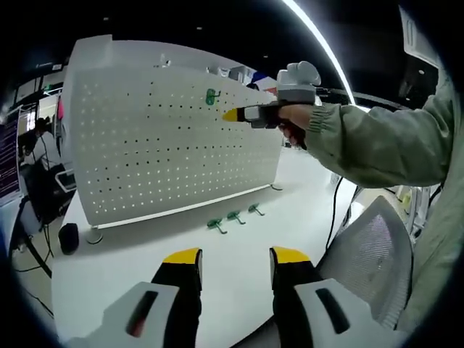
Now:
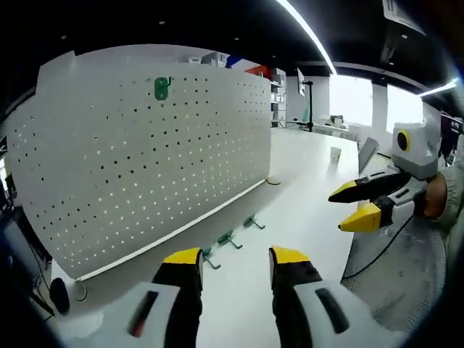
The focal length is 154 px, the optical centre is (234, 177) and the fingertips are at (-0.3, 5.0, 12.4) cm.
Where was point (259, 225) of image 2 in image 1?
[260, 212]
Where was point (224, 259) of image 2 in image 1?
[230, 229]
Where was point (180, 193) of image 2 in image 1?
[198, 177]
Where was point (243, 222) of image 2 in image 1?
[248, 208]
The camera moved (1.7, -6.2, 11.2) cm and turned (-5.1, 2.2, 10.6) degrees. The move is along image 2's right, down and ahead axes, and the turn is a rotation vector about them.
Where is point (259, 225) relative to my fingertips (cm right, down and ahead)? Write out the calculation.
In image 1: (260, 212)
Lens distortion: small
Corrected for the turn = (260, 212) rotated by (5.1, -2.2, -10.6) degrees = (258, 193)
Parallax in y = 193 − 225 = -32 px
Pixels from centre = 193 − 177 = 16 px
Depth = (focal length × move down − pixels from centre × move ahead) / parallax = (154 × (-6.2) − 16 × 11.2) / (-32) = (-954.8 − 179.2) / (-32) = -1134 / (-32) = 35.4 cm
Right of the camera ≈ 5.9 cm
Down from the camera ≈ 11.5 cm
From the fingertips = (right, down, depth) − fingertips = (5.9, 11.5, 35.4) − (-0.3, 5.0, 12.4) = (6.2, 6.5, 23.0) cm
If I closed now, would that point be between the fingertips? no
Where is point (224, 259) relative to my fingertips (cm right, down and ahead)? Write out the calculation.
In image 1: (230, 229)
Lens distortion: too large to triangulate
Depth ≈ 26.8 cm
Right of the camera ≈ -2.0 cm
Down from the camera ≈ 15.9 cm
From the fingertips = (right, down, depth) − fingertips = (-2.0, 15.9, 26.8) − (-0.3, 5.0, 12.4) = (-1.7, 10.9, 14.4) cm
If I closed now, would that point be between the fingertips? no
